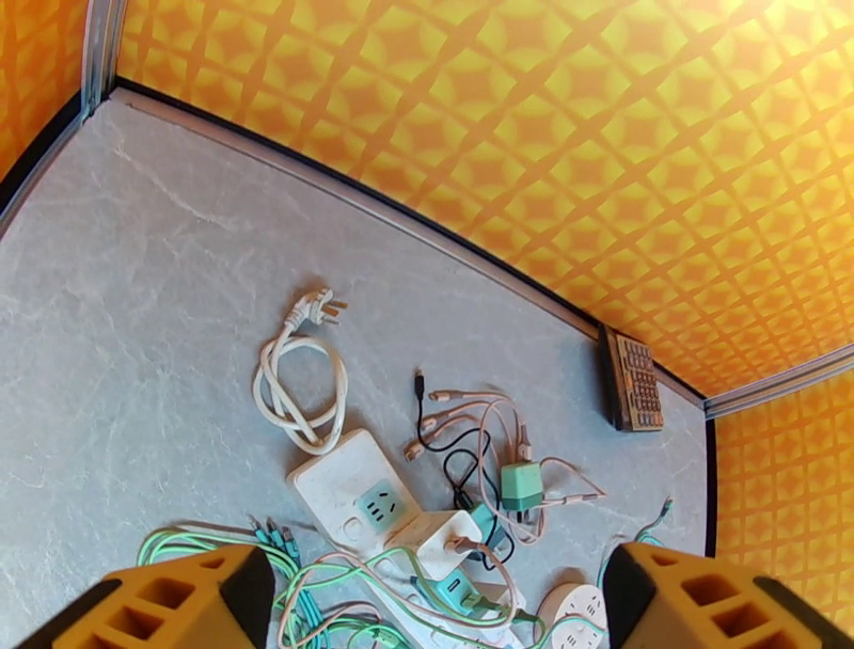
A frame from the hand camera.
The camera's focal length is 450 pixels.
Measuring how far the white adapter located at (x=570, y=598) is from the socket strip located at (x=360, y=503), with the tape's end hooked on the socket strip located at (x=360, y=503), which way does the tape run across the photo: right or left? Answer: right
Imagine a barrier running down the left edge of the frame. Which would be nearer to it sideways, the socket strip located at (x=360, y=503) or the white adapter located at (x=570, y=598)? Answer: the socket strip
